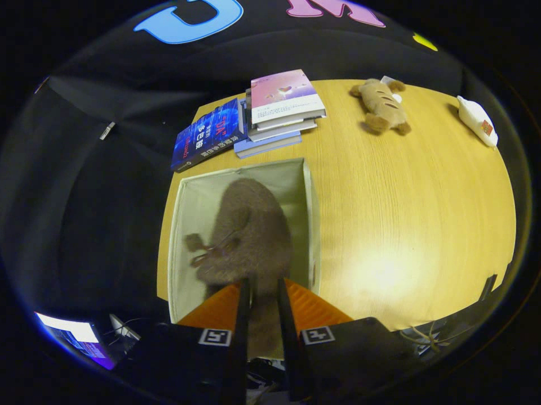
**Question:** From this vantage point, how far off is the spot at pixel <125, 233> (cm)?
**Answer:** 62.3 cm.

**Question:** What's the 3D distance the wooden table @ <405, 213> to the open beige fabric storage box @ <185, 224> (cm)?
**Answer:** 39.5 cm.

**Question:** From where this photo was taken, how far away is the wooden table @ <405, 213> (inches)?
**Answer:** 11.5 in.

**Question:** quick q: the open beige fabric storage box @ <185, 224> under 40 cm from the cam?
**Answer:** Yep.

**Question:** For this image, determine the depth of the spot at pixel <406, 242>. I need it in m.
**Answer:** 0.275 m.

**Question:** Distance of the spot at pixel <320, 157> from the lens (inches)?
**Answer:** 15.7 in.

